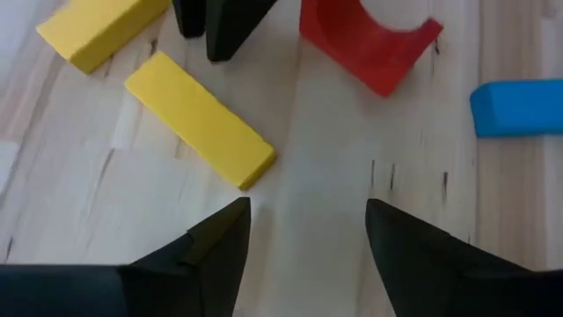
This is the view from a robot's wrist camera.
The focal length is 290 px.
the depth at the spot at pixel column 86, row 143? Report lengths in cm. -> 14.2
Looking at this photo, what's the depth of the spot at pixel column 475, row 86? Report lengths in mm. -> 152
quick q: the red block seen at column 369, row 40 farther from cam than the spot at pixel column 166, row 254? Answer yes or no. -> yes
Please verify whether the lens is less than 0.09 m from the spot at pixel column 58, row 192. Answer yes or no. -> no
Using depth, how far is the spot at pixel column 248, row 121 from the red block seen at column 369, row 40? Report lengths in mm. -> 74
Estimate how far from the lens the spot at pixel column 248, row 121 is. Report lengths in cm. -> 14.6
